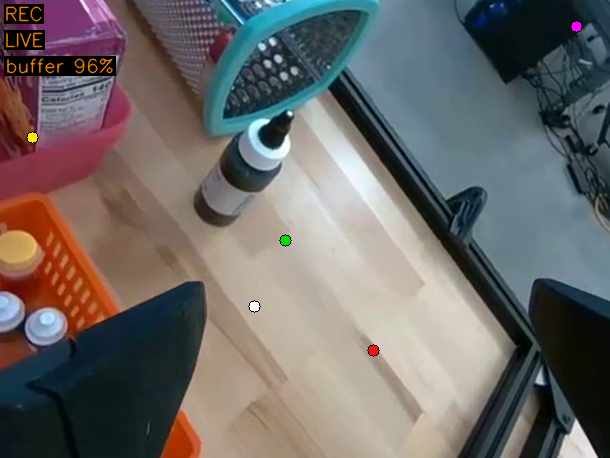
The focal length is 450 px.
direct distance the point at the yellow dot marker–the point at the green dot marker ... 18.0cm
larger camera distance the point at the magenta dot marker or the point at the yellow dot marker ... The point at the magenta dot marker
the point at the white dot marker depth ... 32.0cm
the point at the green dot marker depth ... 35.3cm
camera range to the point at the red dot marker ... 35.2cm
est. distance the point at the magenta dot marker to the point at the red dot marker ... 252.1cm
